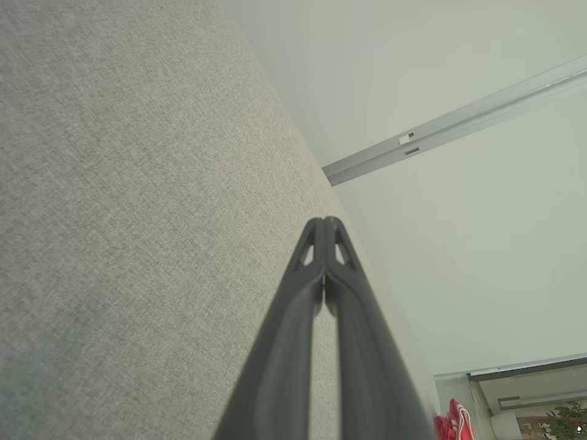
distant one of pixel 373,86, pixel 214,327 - pixel 373,86
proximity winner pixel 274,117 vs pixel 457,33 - pixel 274,117
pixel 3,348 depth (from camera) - 11.4 cm
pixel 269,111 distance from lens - 34.4 cm
